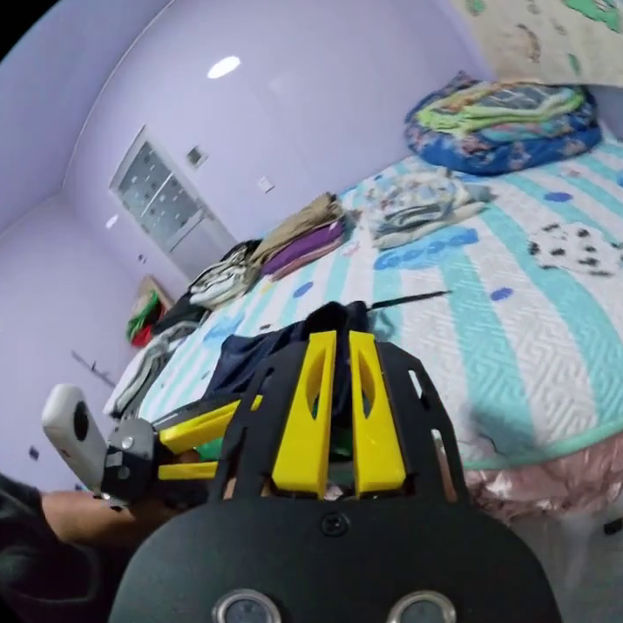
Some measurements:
Q: Does the camera see pixel 159,300 at a greater distance than pixel 245,279? Reply YES or NO.
A: YES
Q: How far does pixel 379,441 lie from the point of view of this shot, in centimetres? No need to be exact.
A: 6cm
Q: Distance, pixel 159,300 to pixel 134,408, in centimetres? No need to be exact.
A: 250cm
Q: What's the distance to pixel 244,369 from the camera position, in centimetres? No need to be exact.
A: 49cm
Q: Depth of pixel 134,408 from the viewer, in centimetres? No need to be exact.
A: 89cm
